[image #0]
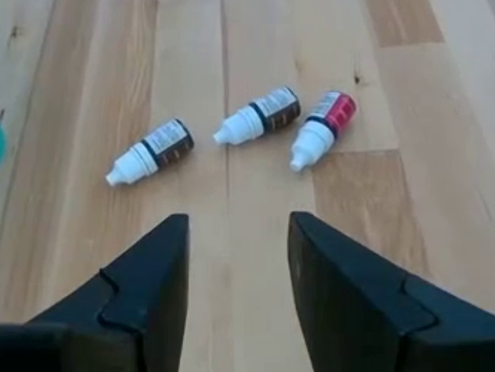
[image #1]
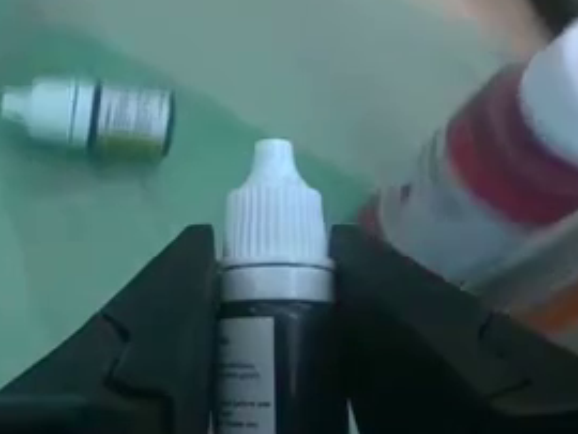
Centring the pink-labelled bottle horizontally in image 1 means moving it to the left.
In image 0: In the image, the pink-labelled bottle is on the right.
